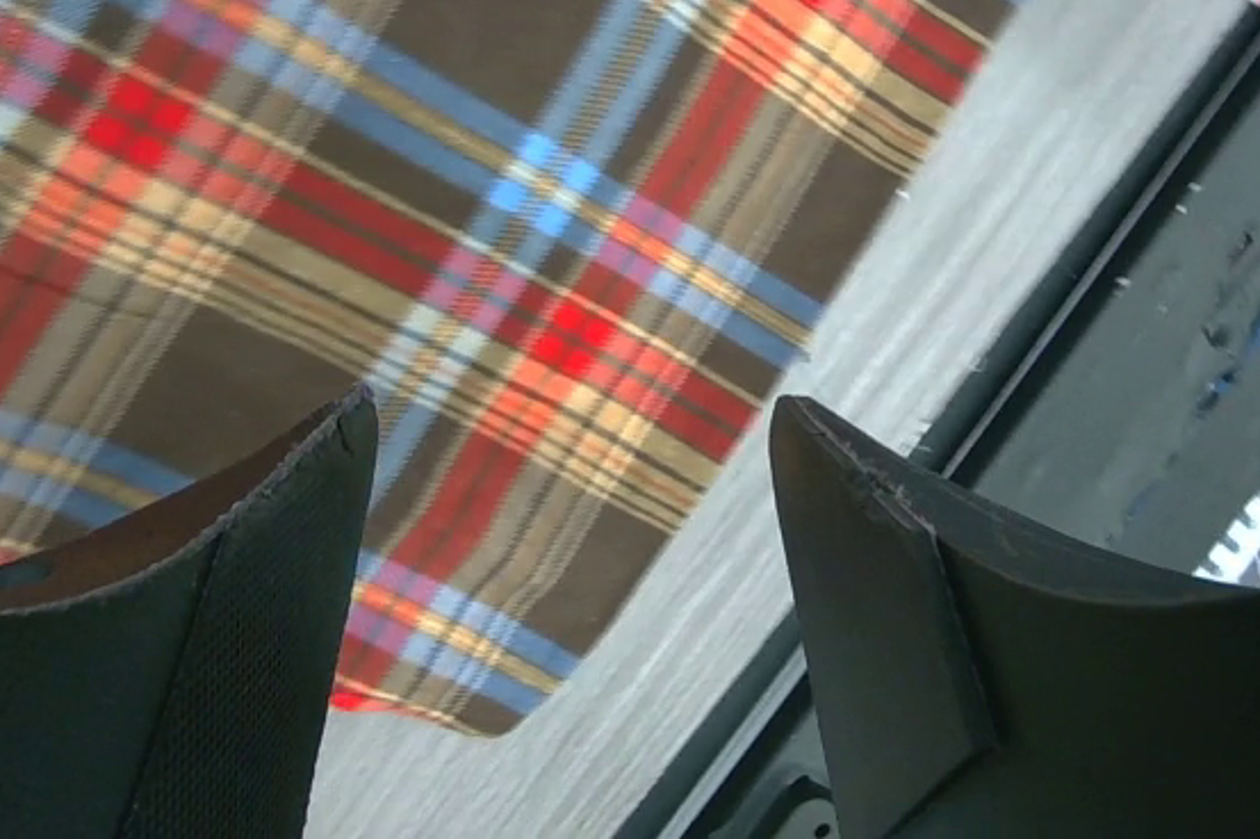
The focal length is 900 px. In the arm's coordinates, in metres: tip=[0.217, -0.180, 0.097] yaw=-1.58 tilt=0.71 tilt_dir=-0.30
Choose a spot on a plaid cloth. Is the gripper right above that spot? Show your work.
Plaid cloth: at (495, 80)
Spot straight below the gripper: (504, 304)
Gap right in the picture ≈ -0.003 m
Gap up in the picture ≈ 0.055 m
Picture right, in the arm's axes = (cos(yaw), sin(yaw)) = (cos(-1.58), sin(-1.58)) = (-0.009, -1.000)
Picture up, in the arm's axes = (-sin(yaw), cos(yaw)) = (1.000, -0.009)
Move = gap right × picture right + gap up × picture up = -0.003 × (-0.009, -1.000) + 0.055 × (1.000, -0.009) = (0.055, 0.003) m
New position = tip + move = (0.217, -0.180) + (0.055, 0.003) = (0.272, -0.177) m
Distance to move = √(0.055² + 0.003²) = 0.055 m
Lined up (within 0.02 m)? 0.055 ≥ 0.02, so no
